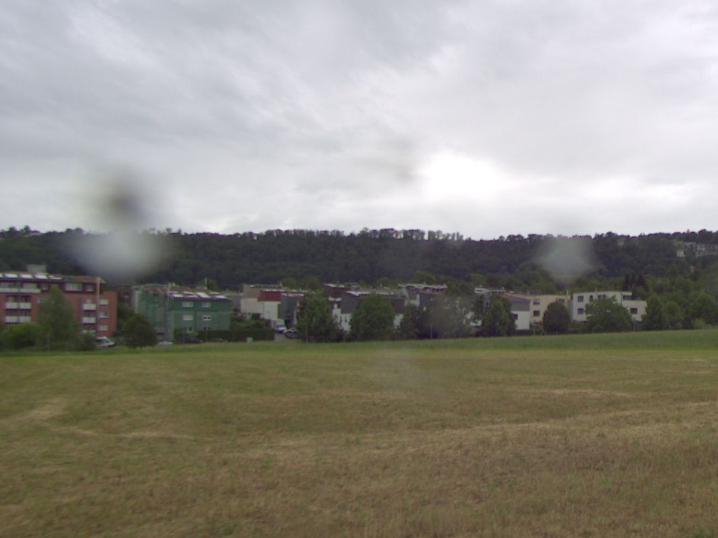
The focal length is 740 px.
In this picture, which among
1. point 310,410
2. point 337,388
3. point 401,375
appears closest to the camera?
point 310,410

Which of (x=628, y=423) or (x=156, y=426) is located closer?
(x=628, y=423)

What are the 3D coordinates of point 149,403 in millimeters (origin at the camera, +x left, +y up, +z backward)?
(3722, -2371, -14265)

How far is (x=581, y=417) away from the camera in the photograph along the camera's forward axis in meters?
9.80

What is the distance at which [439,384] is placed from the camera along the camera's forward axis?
55.7ft

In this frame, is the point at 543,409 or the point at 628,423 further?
the point at 543,409

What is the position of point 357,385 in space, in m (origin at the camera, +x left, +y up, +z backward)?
(-0.01, -2.57, -17.22)

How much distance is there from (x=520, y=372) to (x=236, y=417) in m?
11.1

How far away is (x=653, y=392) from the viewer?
526 inches

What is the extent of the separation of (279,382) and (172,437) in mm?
8724

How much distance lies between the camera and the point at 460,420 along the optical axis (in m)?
10.2

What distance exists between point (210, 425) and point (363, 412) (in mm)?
2310

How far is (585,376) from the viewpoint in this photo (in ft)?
60.1

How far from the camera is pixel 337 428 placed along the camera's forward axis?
10193mm

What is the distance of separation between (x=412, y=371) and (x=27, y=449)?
13.6 m

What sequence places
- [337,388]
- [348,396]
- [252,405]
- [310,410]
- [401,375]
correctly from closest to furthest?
[310,410]
[252,405]
[348,396]
[337,388]
[401,375]

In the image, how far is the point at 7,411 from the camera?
13.8m

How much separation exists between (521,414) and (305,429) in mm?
3128

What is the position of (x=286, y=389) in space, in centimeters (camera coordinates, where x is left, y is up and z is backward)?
(147, -246, -1605)

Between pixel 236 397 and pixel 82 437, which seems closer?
pixel 82 437

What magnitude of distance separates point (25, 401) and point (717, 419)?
1260 centimetres

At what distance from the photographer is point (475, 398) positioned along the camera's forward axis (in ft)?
43.7

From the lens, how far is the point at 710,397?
12147 mm
